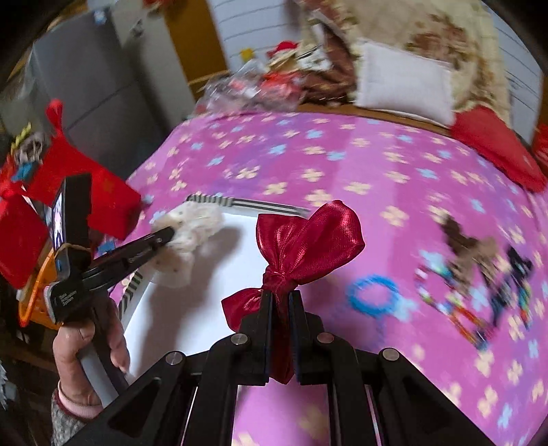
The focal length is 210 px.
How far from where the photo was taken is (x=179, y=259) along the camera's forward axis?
22.8 centimetres

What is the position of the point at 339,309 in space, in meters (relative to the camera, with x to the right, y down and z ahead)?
(0.074, 0.078, 0.233)

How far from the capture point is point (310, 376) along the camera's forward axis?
0.205 ft

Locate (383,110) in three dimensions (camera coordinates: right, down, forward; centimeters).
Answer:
(39.6, -48.6, 59.0)

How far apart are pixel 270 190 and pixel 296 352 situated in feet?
1.085

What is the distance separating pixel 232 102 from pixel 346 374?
86.9 centimetres

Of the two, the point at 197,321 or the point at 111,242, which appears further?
the point at 111,242

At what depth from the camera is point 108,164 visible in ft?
2.718

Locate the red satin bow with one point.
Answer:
[308, 240]

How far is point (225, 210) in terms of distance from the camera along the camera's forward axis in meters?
0.349

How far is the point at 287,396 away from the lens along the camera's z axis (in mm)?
185

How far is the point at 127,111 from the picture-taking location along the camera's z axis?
82.2 centimetres

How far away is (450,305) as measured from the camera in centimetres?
19.4

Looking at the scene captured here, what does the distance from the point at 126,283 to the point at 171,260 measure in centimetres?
18.5

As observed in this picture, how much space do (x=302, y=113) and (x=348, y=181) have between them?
0.367m

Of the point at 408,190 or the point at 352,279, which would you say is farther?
the point at 408,190

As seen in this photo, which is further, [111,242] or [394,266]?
[111,242]

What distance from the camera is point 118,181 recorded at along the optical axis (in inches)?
12.98
